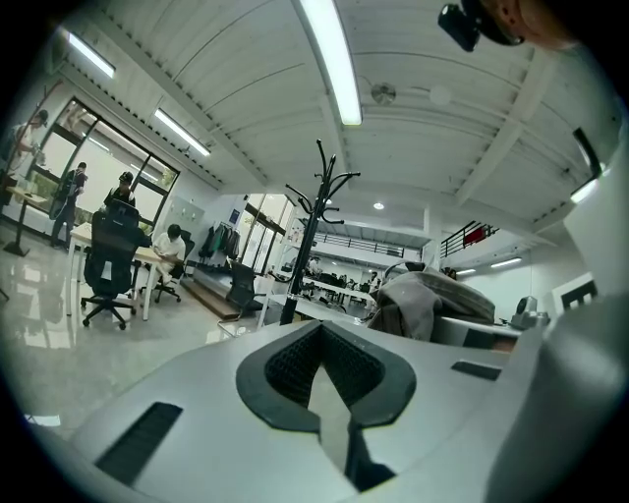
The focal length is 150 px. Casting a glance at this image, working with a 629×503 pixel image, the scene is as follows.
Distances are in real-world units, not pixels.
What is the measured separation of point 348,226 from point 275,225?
3535 mm

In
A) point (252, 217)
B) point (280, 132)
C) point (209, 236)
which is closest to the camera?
point (280, 132)

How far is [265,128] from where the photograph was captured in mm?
1712

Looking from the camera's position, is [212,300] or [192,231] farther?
[192,231]

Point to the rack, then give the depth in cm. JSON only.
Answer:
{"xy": [313, 221], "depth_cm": 64.1}

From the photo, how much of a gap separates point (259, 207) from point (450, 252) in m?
7.409

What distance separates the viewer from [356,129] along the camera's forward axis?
1.470m

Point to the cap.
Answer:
(126,178)

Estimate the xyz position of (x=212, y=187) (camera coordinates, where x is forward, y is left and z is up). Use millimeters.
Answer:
(3478, 2887, 1754)

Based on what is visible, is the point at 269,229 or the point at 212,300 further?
the point at 269,229

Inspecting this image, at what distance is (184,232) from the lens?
2013 mm

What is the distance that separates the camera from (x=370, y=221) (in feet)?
10.891

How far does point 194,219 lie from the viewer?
3.140 m

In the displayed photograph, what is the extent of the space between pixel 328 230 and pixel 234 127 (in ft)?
7.317

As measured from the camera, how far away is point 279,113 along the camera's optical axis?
4.748 ft

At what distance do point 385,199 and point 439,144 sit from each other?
1218 mm

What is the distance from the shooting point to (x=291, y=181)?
2.966 metres

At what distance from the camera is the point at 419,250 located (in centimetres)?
192.4

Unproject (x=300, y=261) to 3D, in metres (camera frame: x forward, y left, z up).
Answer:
(0.616, 0.067, -0.051)
